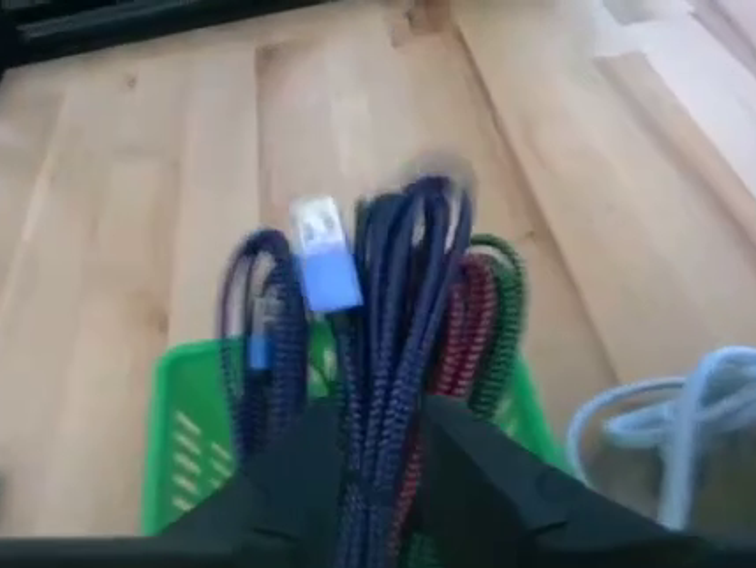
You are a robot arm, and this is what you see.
My fingers reach the green basket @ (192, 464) once I move 0.053 metres to the left, 0.051 metres down and 0.058 metres forward.
